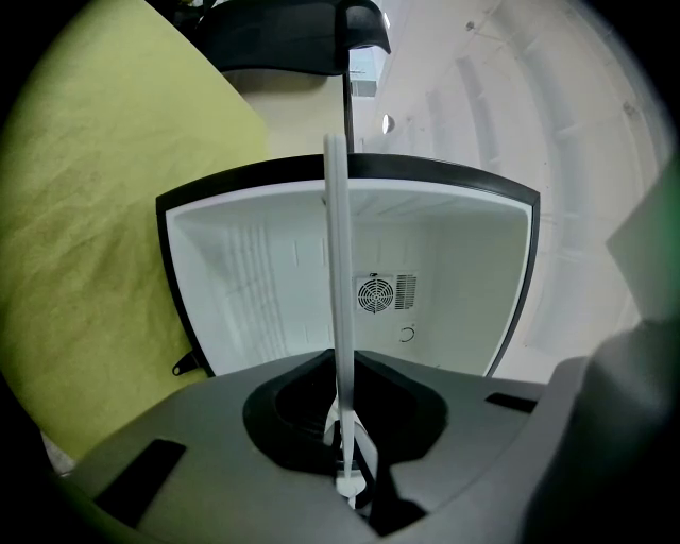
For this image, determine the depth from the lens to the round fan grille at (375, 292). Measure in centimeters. Depth: 36.0 centimeters.
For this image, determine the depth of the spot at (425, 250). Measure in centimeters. Depth: 33.9 centimeters.
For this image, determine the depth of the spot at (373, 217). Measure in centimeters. Depth: 30.9 centimeters.
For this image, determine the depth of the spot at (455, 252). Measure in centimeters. Depth: 26.3 centimeters.
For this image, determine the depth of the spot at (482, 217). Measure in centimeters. Depth: 18.8 centimeters.
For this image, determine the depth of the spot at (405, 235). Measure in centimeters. Depth: 33.1 centimeters.
